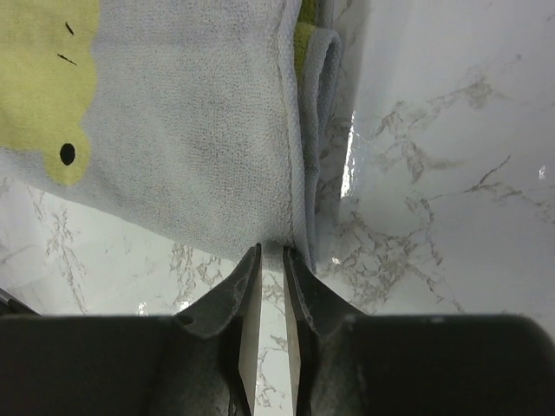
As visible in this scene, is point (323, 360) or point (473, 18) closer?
point (323, 360)

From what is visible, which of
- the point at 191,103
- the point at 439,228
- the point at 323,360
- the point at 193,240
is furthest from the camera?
the point at 193,240

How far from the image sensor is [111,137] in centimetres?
19.0

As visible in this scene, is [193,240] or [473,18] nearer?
[473,18]

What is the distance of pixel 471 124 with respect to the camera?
110 mm

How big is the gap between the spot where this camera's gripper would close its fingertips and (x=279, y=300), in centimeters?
4.0

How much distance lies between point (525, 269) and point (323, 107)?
9.0 cm

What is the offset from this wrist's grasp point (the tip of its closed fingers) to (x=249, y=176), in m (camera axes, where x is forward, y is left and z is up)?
(-0.007, 0.009, 0.034)

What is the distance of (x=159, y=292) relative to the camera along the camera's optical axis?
9.35 inches

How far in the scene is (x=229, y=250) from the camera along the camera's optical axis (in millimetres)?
165

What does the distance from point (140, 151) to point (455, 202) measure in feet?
0.492

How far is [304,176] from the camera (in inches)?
5.33

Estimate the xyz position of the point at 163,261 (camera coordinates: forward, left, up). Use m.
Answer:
(0.225, 0.075, -0.035)

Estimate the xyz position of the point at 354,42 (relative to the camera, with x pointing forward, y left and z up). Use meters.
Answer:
(0.123, -0.029, 0.061)

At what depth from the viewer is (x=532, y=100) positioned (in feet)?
0.328

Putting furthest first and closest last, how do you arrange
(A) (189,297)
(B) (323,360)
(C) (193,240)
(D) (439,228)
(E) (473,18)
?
(A) (189,297)
(C) (193,240)
(D) (439,228)
(E) (473,18)
(B) (323,360)

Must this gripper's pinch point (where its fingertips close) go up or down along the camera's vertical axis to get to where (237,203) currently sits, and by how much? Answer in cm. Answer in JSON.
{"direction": "up", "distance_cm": 2.3}

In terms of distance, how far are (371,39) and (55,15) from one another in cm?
16.8

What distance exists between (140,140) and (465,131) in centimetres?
14.9

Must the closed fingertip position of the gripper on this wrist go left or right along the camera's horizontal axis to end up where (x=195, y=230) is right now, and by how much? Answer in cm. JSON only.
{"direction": "left", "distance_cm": 3.9}

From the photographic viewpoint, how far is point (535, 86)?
3.89 inches

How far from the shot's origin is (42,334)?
3.4 centimetres

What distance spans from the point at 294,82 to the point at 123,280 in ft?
0.708

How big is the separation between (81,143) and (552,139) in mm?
230

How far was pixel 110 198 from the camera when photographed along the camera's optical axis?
201mm

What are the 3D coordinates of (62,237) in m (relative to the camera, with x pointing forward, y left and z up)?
(0.300, 0.191, -0.025)

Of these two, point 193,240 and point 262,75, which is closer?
point 262,75
